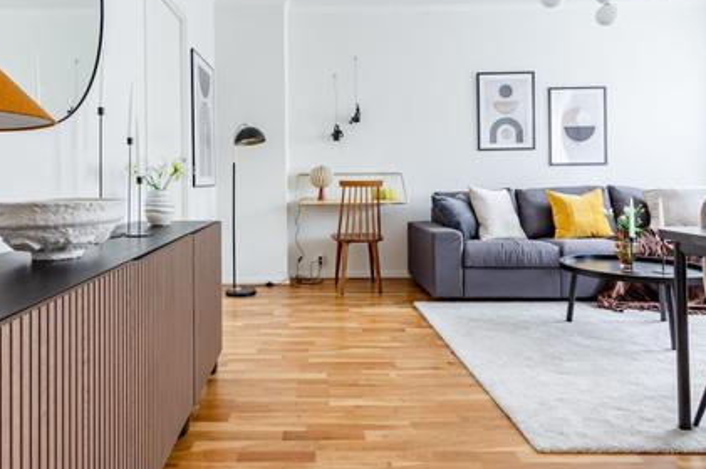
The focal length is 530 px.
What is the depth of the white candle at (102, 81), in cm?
209.4
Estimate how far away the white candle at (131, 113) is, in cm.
243.8
